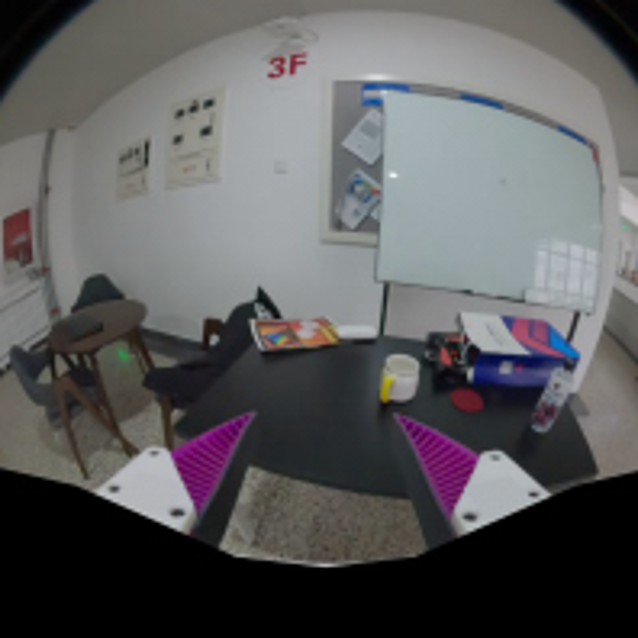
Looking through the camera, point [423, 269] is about 1.116m away.
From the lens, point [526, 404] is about 0.579m away.
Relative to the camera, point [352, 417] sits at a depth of 0.592m.
